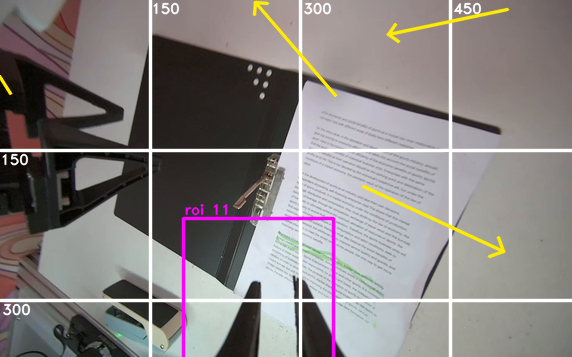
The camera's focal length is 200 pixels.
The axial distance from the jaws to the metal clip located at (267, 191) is 18.5 centimetres.
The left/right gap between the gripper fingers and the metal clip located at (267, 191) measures 0.8 centimetres to the left.
